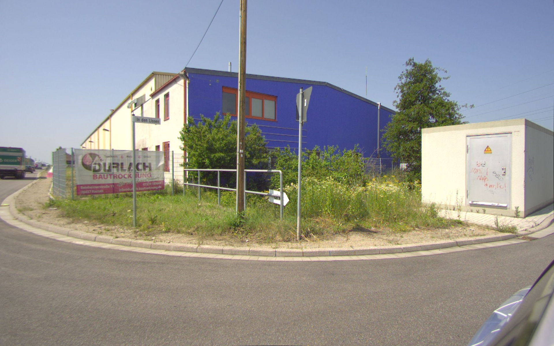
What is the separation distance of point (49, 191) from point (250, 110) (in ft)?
40.8

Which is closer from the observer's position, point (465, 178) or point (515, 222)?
point (515, 222)

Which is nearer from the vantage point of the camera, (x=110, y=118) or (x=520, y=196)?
(x=520, y=196)

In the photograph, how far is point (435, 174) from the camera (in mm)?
10485

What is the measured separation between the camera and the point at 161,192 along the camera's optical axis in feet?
43.0

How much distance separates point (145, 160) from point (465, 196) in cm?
1260

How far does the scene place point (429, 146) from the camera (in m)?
10.6

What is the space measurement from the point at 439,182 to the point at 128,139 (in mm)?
28305

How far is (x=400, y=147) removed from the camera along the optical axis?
22222 mm

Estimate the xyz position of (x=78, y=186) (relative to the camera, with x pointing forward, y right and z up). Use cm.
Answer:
(1110, -756, -62)

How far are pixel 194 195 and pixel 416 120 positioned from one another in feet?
58.1

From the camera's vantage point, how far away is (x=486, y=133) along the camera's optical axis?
9.23 meters

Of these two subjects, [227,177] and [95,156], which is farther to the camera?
[227,177]

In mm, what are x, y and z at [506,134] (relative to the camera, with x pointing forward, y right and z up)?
(8842, 7192, 1034)

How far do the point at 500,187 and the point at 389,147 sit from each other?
15.6 metres

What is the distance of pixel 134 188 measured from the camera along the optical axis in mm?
12370

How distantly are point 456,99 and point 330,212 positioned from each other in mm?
19918

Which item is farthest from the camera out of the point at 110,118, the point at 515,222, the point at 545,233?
the point at 110,118

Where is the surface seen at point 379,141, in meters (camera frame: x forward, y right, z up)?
(26.12, 9.70, 2.48)

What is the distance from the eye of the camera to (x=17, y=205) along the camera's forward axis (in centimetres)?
1106

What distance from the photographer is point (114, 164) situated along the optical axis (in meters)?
11.9

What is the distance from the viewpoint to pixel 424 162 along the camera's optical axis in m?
10.7

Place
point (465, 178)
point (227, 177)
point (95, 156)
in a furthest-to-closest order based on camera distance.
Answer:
1. point (227, 177)
2. point (95, 156)
3. point (465, 178)
